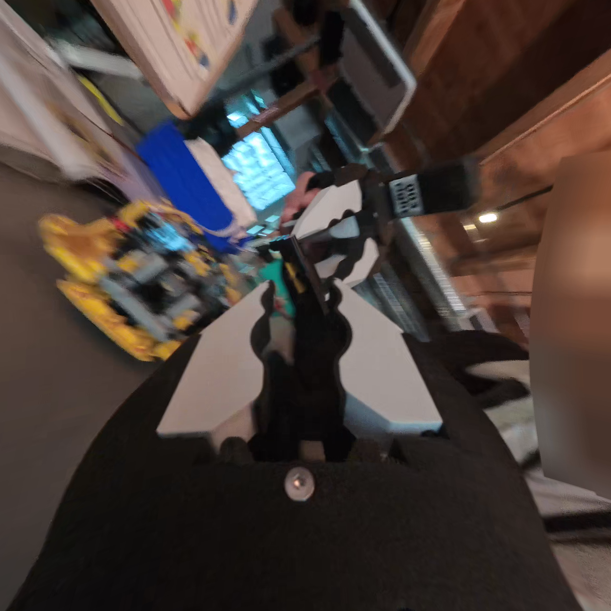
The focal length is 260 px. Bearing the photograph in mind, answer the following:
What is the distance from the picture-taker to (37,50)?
1.154 ft

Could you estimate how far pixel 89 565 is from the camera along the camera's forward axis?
0.04 meters

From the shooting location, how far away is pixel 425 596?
0.04 metres

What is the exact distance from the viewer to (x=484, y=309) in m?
4.43

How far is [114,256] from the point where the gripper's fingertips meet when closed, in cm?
12.0

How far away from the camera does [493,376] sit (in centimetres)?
31.3

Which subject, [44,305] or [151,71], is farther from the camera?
[151,71]

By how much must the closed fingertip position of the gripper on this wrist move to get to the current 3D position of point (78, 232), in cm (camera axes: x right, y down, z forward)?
(-13.6, -2.9, 0.1)

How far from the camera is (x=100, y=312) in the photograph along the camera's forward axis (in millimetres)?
161

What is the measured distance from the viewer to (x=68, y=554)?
0.04 m

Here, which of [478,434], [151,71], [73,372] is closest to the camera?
[478,434]

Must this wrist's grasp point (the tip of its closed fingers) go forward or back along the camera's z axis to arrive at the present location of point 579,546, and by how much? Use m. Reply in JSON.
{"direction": "forward", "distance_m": 0.035}

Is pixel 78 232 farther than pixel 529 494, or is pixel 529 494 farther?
pixel 78 232

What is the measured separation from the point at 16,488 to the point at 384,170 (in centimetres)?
414.2

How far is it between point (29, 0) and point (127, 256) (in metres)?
4.12

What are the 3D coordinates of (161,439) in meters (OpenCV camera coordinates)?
(-0.034, 0.032, 0.061)

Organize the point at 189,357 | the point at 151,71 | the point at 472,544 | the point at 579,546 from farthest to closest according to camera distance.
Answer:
1. the point at 151,71
2. the point at 579,546
3. the point at 189,357
4. the point at 472,544

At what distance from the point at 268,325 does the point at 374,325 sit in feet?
0.14

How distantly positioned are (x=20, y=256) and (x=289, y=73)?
21.389 ft

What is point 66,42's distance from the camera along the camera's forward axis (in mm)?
2763

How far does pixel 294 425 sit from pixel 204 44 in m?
0.63

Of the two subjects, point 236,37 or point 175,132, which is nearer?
point 236,37

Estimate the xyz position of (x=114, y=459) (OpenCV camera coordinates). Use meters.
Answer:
(-0.042, 0.034, 0.057)

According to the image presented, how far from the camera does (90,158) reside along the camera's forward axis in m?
0.26

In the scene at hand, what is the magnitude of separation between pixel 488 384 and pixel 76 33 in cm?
455.1

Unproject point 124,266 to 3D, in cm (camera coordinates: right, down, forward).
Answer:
(-11.2, -2.4, 15.9)

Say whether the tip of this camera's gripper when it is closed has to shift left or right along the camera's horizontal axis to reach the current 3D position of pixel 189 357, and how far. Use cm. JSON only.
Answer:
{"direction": "left", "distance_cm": 3.8}
